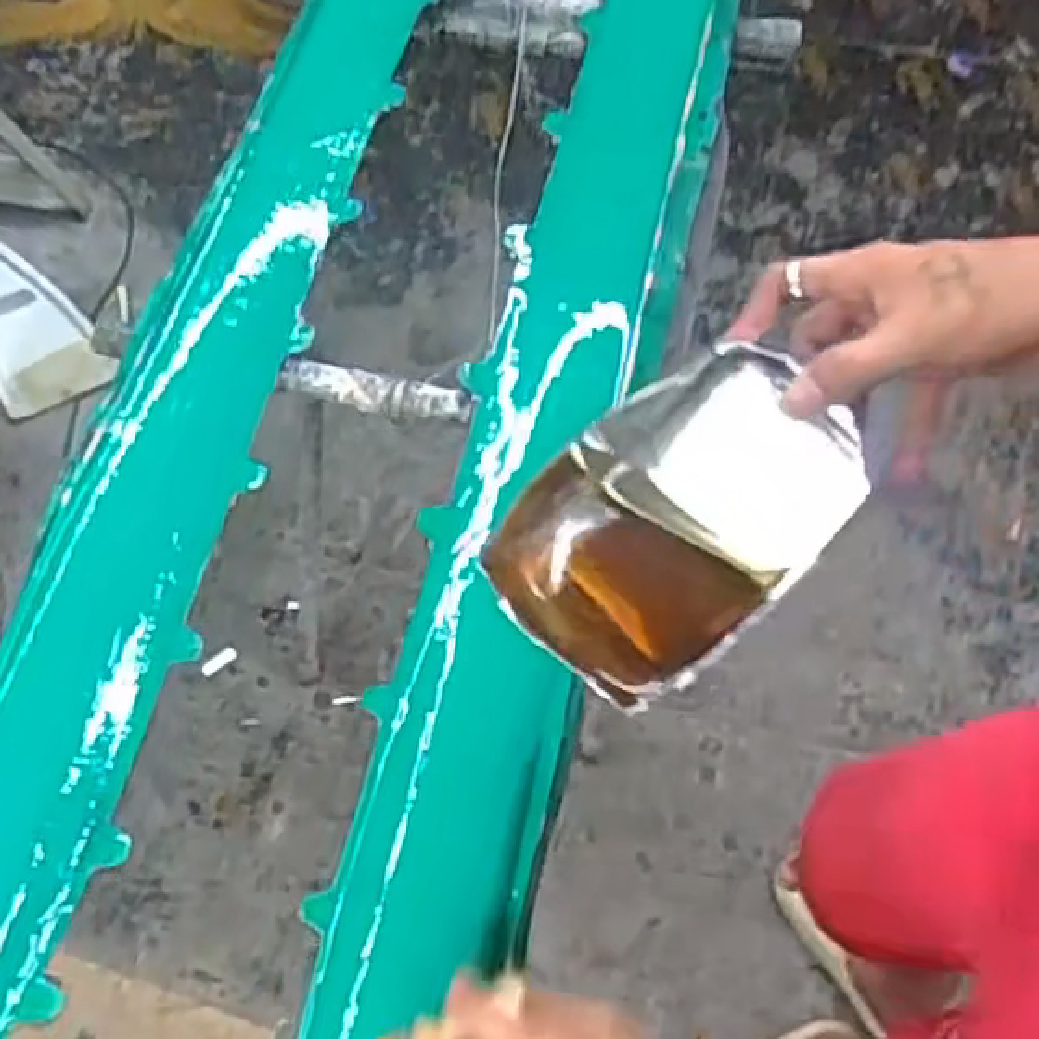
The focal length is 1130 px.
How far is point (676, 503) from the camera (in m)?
0.54
